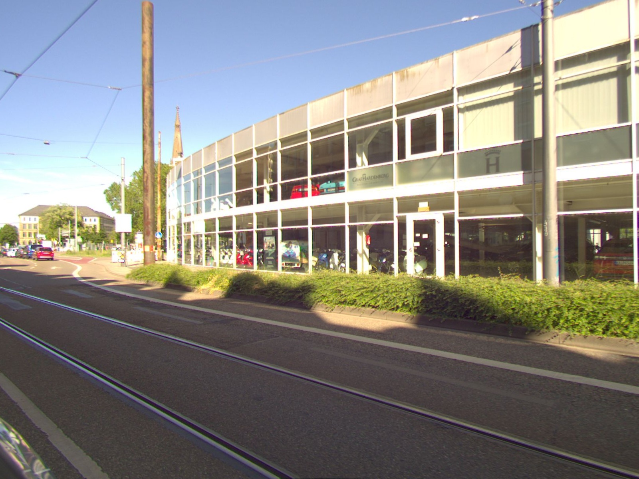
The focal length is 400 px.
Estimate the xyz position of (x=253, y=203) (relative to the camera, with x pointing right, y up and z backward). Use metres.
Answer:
(-3.20, 1.70, -19.38)

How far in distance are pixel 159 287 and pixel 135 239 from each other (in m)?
65.7

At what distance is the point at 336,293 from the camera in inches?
357

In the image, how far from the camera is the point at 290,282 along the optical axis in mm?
10337

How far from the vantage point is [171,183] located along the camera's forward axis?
102ft

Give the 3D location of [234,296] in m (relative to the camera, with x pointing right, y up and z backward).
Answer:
(-2.36, -1.55, -11.07)

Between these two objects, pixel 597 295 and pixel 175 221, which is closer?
pixel 597 295

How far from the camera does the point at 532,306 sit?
627 cm

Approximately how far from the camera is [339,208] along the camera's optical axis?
16.8m

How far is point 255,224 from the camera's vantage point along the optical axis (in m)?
23.4

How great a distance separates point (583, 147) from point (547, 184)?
48.5 inches

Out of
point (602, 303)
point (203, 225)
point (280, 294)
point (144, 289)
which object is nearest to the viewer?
point (602, 303)

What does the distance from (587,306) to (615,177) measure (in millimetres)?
6275

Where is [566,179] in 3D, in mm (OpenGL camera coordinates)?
(6658, 1559, -10612)

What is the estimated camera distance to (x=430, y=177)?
12763mm

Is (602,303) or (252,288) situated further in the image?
(252,288)

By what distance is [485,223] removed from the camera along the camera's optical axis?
77.4ft

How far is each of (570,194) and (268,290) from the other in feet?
28.7

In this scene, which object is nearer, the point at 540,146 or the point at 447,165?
the point at 540,146

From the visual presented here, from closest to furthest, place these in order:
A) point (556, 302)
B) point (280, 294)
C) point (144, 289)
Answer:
point (556, 302) → point (280, 294) → point (144, 289)

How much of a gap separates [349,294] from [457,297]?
7.75 ft

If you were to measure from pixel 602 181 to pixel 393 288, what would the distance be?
6.98m

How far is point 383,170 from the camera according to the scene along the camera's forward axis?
13949 mm
